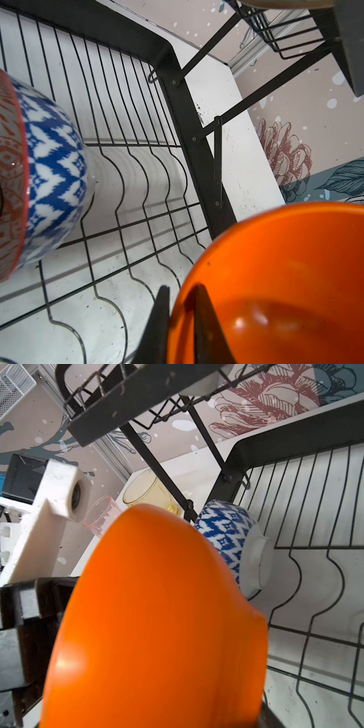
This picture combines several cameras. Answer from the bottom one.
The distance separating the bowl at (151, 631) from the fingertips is 4.5 cm.
